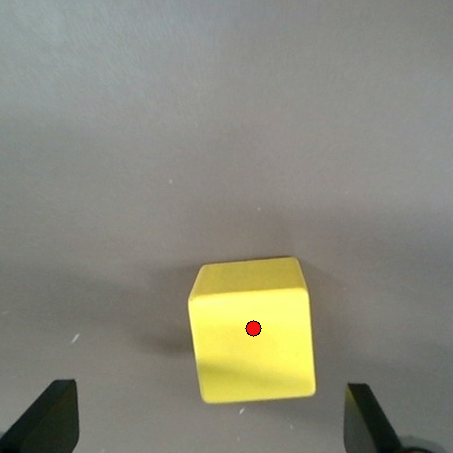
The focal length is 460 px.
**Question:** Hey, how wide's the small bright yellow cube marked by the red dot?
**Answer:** Around 1.9 in

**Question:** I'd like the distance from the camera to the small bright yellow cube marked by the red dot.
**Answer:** Around 7.4 in

